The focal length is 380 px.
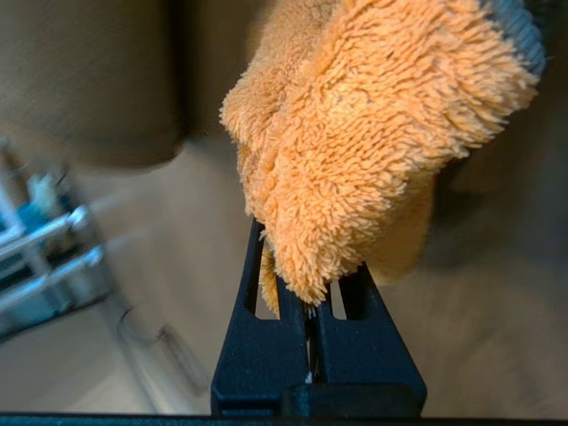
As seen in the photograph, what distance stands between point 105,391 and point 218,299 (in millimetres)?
2086

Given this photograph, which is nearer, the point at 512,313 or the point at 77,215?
the point at 512,313

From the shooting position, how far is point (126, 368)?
2180mm

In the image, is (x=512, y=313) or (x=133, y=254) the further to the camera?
(x=133, y=254)

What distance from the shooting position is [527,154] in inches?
5.63

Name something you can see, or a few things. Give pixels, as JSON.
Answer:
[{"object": "fluffy orange microfibre cloth", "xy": [359, 154]}]

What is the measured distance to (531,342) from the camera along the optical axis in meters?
0.180

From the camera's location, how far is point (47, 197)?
127.3cm

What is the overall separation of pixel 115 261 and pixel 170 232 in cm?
65.1

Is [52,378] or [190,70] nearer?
[190,70]

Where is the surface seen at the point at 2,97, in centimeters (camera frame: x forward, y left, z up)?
(21.0, 16.3, 6.7)

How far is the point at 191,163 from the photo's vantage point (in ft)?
1.156

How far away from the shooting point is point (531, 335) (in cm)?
17.9

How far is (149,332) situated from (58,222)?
457mm

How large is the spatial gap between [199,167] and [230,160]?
0.182 ft

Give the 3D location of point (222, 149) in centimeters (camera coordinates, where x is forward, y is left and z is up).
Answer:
(30.0, 4.9, 5.0)

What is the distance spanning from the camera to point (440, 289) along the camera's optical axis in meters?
0.205

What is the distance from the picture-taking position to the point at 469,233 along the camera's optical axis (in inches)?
6.97
